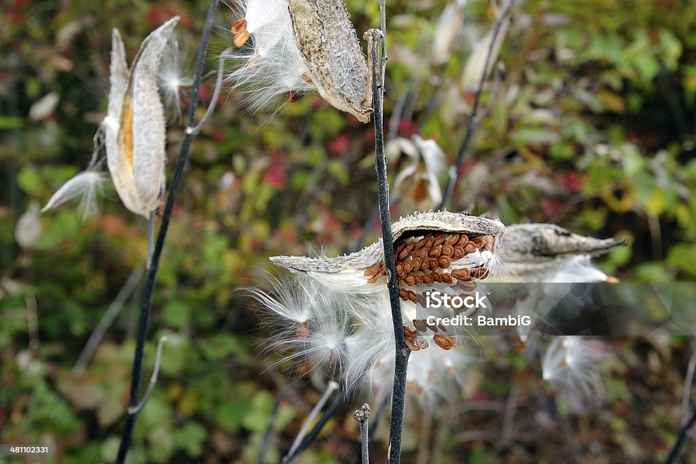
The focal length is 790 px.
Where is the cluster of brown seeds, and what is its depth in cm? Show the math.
Location: (438, 261)
Edge pixels: (397, 274), (494, 242)
Span in the image = √((494 - 397)² + (274 - 242)²) = 102 px
Actual span ≈ 4.1 cm
Distance from the camera = focal length · actual span / span in the image = 790 · 4.1 / 102 = 31.8 cm
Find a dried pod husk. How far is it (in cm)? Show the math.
Location: (374, 253)
Edge pixels: (273, 263), (499, 221)
Span in the image = √((499 - 273)² + (263 - 221)²) = 230 px
Actual span ≈ 9.4 cm
Distance from the camera = focal length · actual span / span in the image = 790 · 9.4 / 230 = 32.3 cm
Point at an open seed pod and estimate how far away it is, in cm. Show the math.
Location: (412, 255)
Edge pixels: (274, 263), (501, 234)
Span in the image = √((501 - 274)² + (263 - 234)²) = 229 px
Actual span ≈ 9.3 cm
Distance from the camera = focal length · actual span / span in the image = 790 · 9.3 / 229 = 32.1 cm
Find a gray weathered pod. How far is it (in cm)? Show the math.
Location: (138, 123)
Edge pixels: (135, 212), (153, 31)
Span in the image = √((153 - 135)² + (212 - 31)²) = 182 px
Actual span ≈ 9.0 cm
Distance from the camera = focal length · actual span / span in the image = 790 · 9.0 / 182 = 39.1 cm
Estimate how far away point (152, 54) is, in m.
0.381
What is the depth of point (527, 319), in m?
0.431
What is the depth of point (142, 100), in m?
0.386
